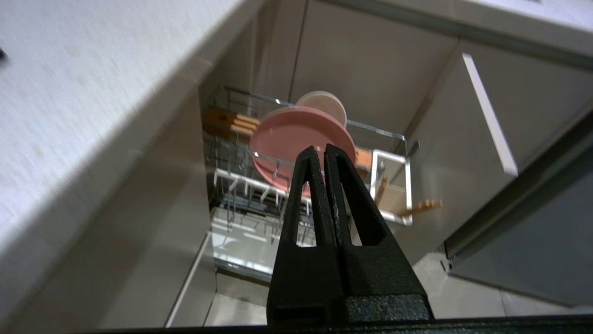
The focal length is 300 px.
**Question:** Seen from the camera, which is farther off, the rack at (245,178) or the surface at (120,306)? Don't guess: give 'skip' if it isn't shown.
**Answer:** the rack at (245,178)

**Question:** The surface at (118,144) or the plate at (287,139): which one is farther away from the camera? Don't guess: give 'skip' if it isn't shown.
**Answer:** the plate at (287,139)

